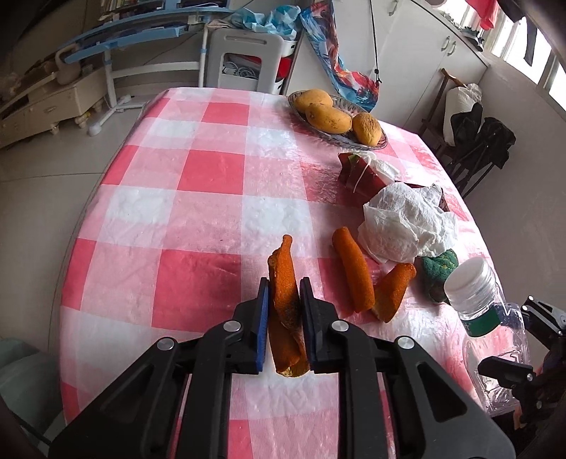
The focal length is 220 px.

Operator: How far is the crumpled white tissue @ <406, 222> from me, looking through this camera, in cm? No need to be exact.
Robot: Maybe 15 cm.
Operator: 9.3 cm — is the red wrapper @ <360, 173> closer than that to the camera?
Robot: no
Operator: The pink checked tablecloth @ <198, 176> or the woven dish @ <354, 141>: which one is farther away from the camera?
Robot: I'd go with the woven dish.
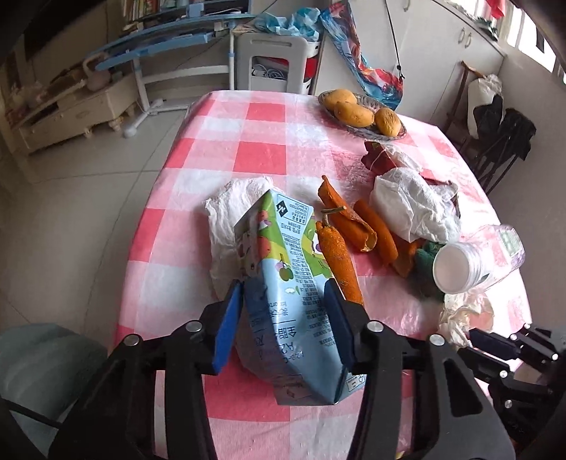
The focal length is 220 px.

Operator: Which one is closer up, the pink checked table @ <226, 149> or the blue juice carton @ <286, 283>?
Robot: I'd say the blue juice carton.
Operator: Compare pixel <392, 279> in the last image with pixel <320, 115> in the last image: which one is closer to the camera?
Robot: It looks like pixel <392, 279> in the last image is nearer.
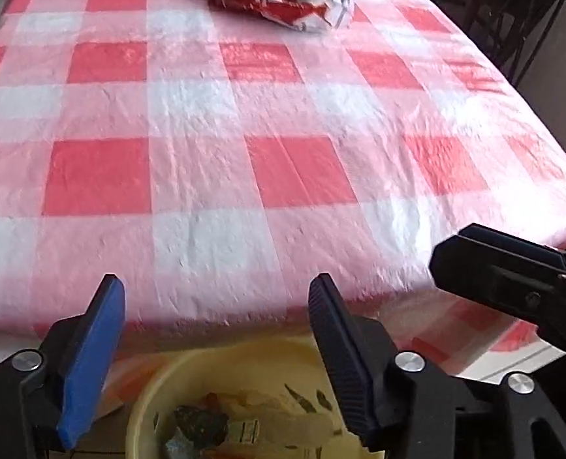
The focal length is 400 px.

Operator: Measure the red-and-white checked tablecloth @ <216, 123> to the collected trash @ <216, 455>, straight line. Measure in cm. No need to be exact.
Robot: About 42 cm apart.
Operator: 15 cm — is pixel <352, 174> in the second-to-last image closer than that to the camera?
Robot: no
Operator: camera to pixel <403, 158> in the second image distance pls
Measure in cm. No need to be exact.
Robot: Somewhere near 21 cm.
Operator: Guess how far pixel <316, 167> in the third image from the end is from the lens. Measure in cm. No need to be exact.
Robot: The depth is 22 cm.
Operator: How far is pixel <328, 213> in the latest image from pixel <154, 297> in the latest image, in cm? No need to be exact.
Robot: I get 10 cm.
